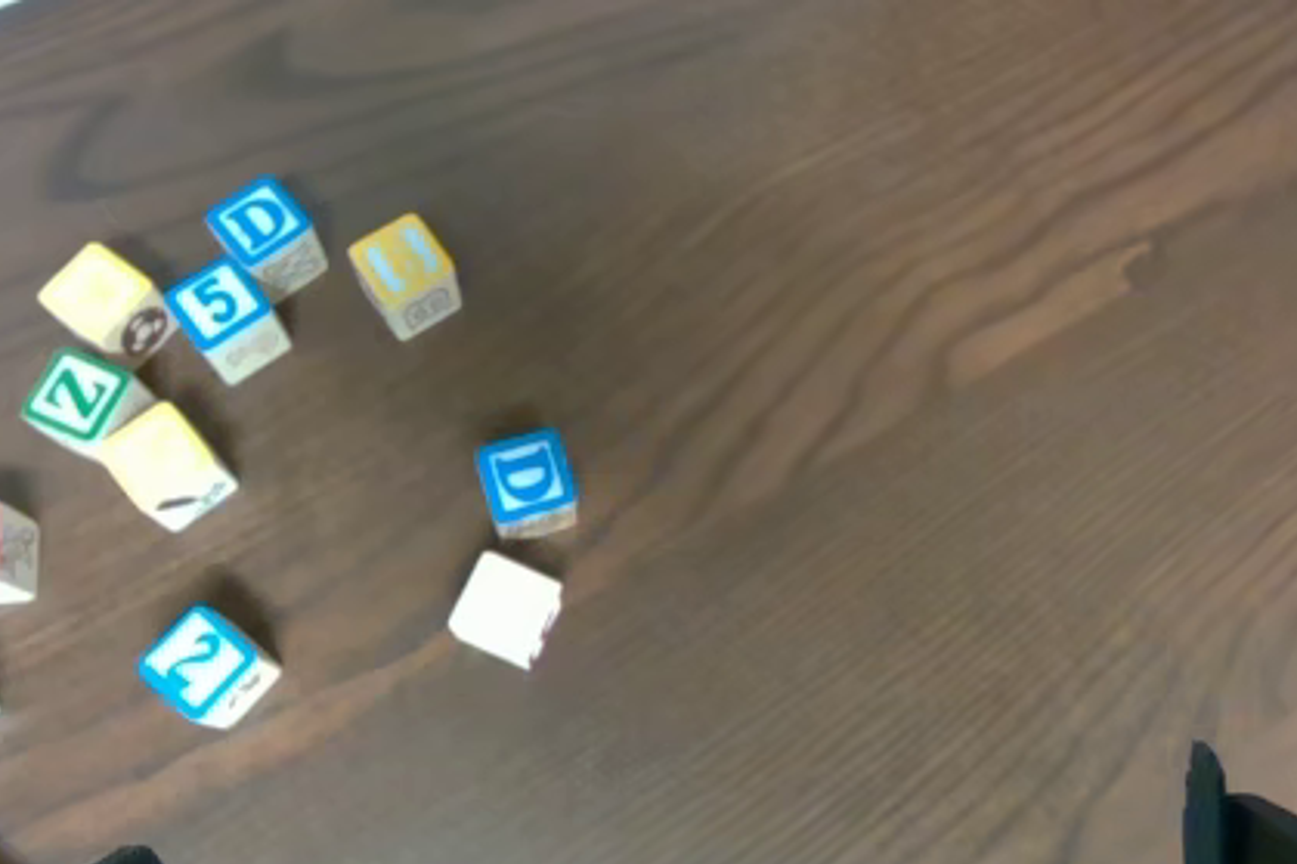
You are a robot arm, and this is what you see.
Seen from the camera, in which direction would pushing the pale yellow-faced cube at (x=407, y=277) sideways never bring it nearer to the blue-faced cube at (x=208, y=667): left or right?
Right.
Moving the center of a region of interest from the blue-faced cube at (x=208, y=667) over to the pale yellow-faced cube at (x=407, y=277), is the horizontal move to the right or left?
Right.
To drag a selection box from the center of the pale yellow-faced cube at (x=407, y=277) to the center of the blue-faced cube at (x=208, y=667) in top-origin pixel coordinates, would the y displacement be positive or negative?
Positive.
